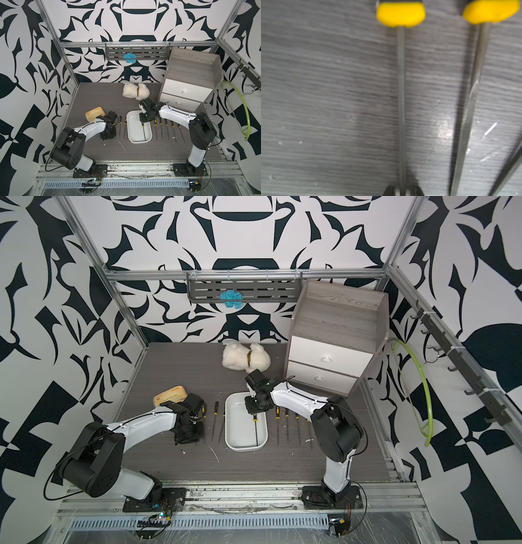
Query: fingers to the file seen at <400, 106> how far
Tell me briefly.
Result: Measured from the fingertips, the file seen at <400, 106> is 0.063 m away.
